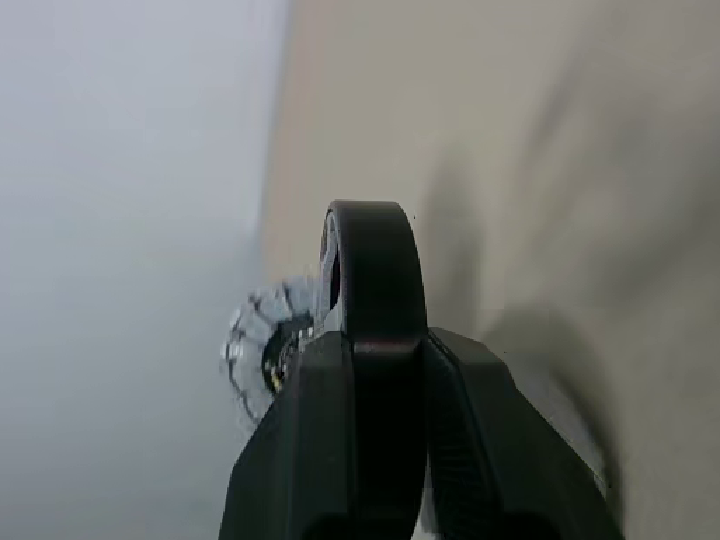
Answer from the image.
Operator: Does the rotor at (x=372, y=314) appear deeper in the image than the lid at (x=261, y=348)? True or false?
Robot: false
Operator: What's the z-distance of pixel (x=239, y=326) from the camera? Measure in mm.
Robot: 247
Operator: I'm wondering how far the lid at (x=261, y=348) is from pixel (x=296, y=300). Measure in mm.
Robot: 31
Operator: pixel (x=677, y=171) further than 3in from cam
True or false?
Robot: true
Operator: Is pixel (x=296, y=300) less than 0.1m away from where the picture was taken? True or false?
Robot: false
